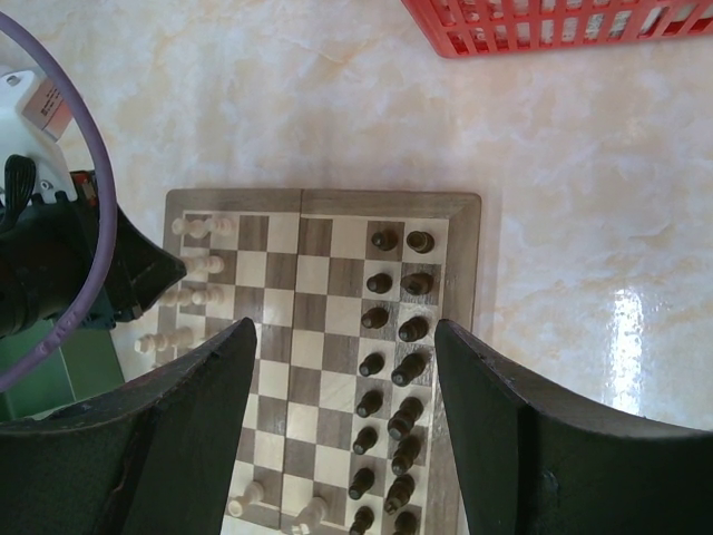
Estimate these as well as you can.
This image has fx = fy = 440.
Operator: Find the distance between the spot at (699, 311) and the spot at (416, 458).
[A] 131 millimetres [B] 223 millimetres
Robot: [B] 223 millimetres
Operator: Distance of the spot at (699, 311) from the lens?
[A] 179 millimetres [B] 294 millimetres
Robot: [B] 294 millimetres
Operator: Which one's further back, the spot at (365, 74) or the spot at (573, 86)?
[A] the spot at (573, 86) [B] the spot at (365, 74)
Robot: [B] the spot at (365, 74)
